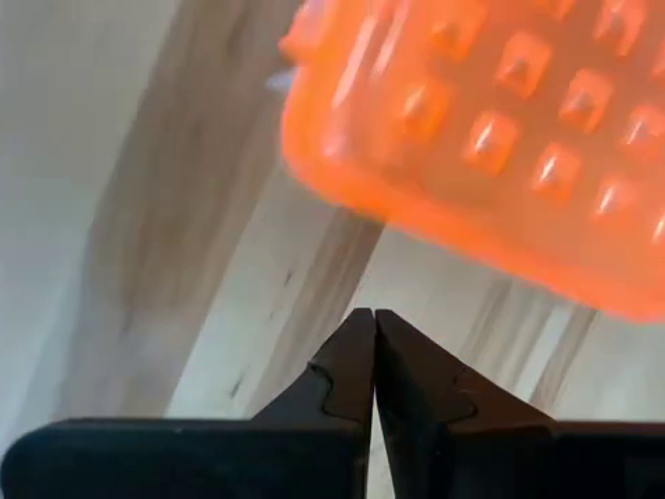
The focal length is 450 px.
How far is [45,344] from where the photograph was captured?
5.78 inches

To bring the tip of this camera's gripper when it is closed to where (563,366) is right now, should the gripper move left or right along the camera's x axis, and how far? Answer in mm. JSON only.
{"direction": "right", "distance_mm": 84}

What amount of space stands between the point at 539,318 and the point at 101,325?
162 mm

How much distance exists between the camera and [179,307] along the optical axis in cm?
15.2

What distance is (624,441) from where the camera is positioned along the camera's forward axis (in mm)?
34

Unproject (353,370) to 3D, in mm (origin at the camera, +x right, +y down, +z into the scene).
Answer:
(3, 20, 72)

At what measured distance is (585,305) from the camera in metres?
0.180

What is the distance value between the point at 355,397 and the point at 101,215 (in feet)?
0.376

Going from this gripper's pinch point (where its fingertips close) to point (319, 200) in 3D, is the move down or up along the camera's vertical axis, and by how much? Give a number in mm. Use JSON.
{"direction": "up", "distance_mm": 37}

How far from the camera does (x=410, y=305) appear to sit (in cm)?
16.6

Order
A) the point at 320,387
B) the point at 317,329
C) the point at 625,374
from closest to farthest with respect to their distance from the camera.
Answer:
the point at 320,387
the point at 317,329
the point at 625,374

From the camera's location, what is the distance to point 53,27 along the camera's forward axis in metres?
0.132

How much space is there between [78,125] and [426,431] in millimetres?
133

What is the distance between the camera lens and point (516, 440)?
4.0 centimetres

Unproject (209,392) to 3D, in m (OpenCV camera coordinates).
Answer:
(-0.044, 0.051, 0.159)

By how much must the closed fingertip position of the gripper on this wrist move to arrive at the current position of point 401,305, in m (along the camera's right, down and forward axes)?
(0.013, 0.001, 0.057)

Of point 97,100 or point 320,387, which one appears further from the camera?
point 97,100

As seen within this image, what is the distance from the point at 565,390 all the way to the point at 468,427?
0.158 meters

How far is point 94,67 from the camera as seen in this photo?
0.445 ft

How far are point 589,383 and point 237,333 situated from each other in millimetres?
148

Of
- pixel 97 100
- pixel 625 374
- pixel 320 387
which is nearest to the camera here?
pixel 320 387

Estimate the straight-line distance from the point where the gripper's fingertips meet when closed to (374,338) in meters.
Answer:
0.023

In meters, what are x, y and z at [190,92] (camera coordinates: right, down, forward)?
(-0.044, -0.049, 0.141)

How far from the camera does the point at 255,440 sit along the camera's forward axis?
0.112ft

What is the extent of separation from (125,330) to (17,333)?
0.108 ft

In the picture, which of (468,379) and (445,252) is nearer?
(468,379)
